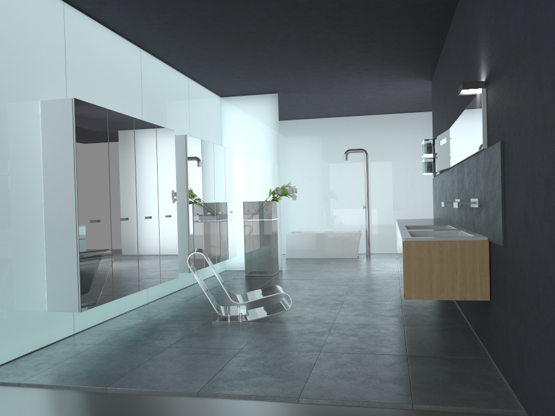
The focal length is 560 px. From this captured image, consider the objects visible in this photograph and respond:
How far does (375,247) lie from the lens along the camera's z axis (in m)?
15.3

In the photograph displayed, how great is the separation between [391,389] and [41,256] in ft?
12.2

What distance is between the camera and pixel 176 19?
705 cm

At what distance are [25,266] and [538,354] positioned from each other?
457cm

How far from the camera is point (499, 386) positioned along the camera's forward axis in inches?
169

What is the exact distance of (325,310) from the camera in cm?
741

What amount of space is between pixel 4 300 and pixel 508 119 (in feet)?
15.1

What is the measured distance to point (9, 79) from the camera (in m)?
5.31

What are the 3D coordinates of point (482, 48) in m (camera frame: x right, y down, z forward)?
(1.85, -1.44, 5.13)

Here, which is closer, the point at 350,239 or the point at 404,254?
the point at 404,254

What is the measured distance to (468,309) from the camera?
649cm

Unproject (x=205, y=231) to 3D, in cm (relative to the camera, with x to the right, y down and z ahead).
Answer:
(-125, 41, 968)

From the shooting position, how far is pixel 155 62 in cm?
872

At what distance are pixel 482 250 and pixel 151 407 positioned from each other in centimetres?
307

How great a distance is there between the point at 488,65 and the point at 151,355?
4029 millimetres

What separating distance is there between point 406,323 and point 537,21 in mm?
4042

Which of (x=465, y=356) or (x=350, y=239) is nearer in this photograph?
(x=465, y=356)

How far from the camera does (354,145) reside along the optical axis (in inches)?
605

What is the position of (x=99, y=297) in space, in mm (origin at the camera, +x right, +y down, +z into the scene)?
(-1956, 990, 6090)

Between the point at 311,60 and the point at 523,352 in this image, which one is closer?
the point at 523,352

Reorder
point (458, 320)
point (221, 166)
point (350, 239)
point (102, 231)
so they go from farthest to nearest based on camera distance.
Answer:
point (350, 239) → point (221, 166) → point (458, 320) → point (102, 231)

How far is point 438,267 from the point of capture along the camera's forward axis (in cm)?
504

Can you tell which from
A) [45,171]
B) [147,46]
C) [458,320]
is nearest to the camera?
[45,171]
